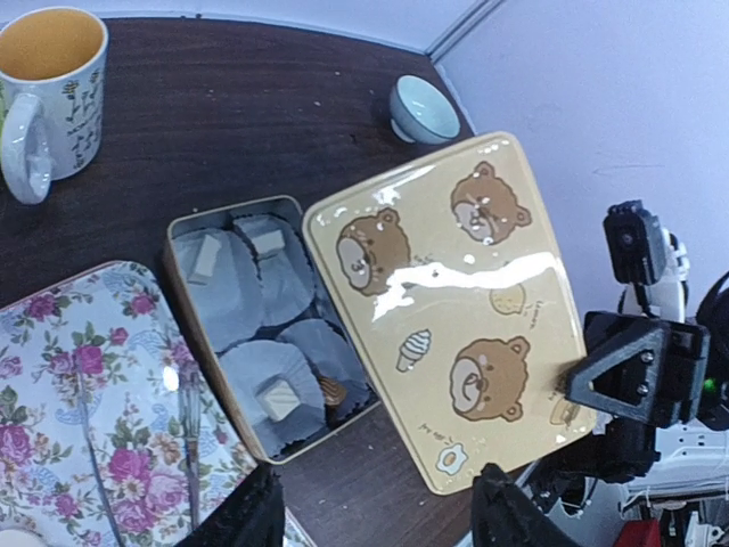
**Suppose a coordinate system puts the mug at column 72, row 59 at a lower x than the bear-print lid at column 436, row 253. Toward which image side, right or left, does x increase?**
right

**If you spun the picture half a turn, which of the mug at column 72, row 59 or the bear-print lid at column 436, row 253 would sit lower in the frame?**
the mug

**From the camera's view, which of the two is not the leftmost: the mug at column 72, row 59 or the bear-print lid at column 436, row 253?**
the bear-print lid

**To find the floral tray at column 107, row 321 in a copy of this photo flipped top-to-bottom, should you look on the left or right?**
left

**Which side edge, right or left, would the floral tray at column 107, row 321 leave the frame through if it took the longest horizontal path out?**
right

